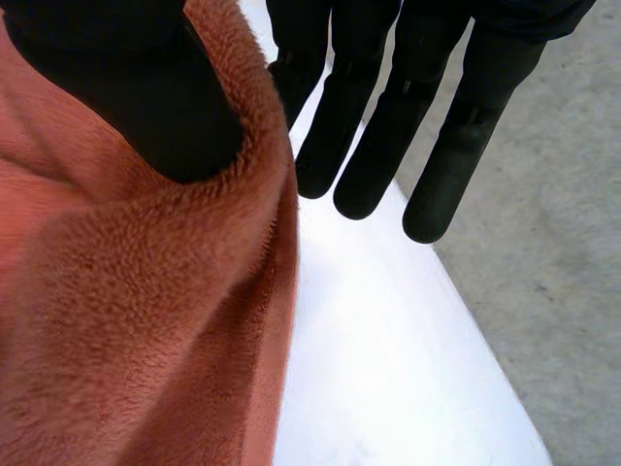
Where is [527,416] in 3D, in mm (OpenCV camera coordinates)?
(329, 278, 565)

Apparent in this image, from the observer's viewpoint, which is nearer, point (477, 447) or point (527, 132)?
point (477, 447)

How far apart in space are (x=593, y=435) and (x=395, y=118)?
0.627 metres

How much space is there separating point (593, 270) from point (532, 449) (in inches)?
10.20

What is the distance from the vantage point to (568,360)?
1.736 feet

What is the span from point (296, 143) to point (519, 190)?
0.329 metres

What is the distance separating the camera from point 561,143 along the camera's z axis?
1.641ft

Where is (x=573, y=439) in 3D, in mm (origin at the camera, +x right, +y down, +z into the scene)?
(379, 298, 538)

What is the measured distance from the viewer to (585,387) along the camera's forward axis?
52.2 centimetres

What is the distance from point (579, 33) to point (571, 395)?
1.588 ft

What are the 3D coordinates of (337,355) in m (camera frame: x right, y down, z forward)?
(0.025, 0.106, 0.321)

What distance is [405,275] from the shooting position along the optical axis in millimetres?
489

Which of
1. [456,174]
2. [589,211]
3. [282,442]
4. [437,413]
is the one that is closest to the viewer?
[456,174]

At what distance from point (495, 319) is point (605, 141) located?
0.929ft

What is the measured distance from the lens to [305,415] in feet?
0.877

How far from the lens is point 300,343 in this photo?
0.296m

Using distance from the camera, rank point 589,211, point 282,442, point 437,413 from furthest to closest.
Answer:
point 589,211, point 437,413, point 282,442

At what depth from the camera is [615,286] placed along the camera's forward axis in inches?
19.20

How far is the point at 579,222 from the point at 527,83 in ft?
0.651

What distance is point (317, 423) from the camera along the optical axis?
0.892 feet

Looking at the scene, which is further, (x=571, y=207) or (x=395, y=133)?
(x=571, y=207)

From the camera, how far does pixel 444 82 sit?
0.573 metres
